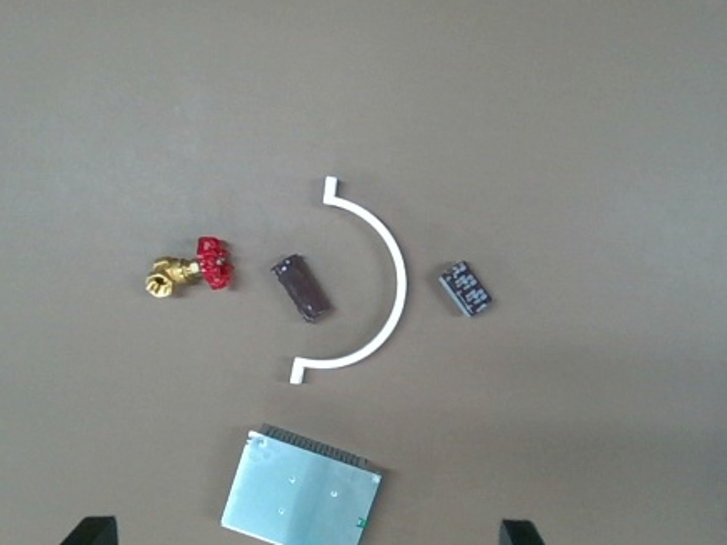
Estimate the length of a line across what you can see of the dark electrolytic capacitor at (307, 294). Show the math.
Physical size ~ 6.3 cm
Edge pixels: (284, 258), (320, 315)
Size in the image = sqrt((320 - 284)**2 + (315 - 258)**2) = 67 px
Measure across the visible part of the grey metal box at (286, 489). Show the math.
Physical size ~ 13.0 cm
Edge pixels: (237, 472), (368, 517)
Size in the image = sqrt((368 - 237)**2 + (517 - 472)**2) = 139 px
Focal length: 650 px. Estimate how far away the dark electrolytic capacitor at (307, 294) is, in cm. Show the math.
Depth = focal length * physical size / size in the image = 650 * 6.3 / 67 = 61.1 cm
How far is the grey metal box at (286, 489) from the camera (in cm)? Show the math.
Depth = focal length * physical size / size in the image = 650 * 13.0 / 139 = 60.8 cm
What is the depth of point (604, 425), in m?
0.624
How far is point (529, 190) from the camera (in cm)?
61.1
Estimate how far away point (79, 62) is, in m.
0.623
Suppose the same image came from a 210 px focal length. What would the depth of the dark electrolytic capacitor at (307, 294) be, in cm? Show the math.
Depth = focal length * physical size / size in the image = 210 * 6.3 / 67 = 19.7 cm
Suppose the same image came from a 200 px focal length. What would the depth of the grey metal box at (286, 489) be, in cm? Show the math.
Depth = focal length * physical size / size in the image = 200 * 13.0 / 139 = 18.7 cm
